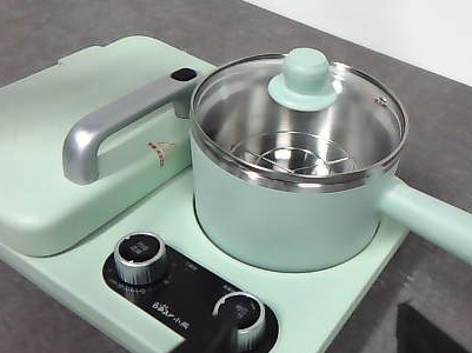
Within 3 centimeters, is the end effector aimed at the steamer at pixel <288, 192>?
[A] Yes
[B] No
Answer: B
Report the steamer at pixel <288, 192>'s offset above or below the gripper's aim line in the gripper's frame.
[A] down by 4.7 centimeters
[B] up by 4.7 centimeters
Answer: A
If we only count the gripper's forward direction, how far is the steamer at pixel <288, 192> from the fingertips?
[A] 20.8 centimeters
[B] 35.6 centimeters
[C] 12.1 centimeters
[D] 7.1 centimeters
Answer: A
